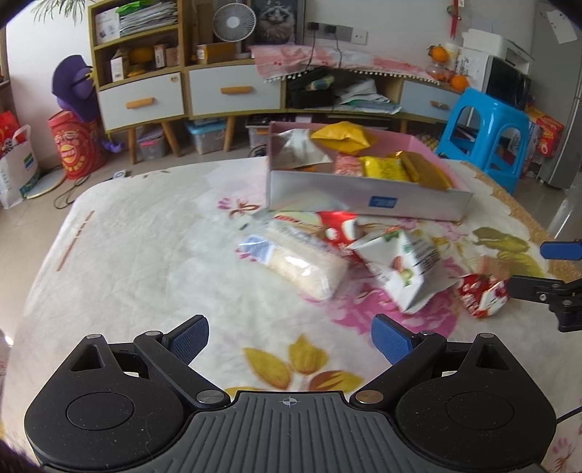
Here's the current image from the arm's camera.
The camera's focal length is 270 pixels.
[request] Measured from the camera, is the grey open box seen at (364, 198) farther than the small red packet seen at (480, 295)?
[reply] Yes
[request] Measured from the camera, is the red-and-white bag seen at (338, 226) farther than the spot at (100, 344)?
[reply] Yes
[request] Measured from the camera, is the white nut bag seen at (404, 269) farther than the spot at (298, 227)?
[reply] No
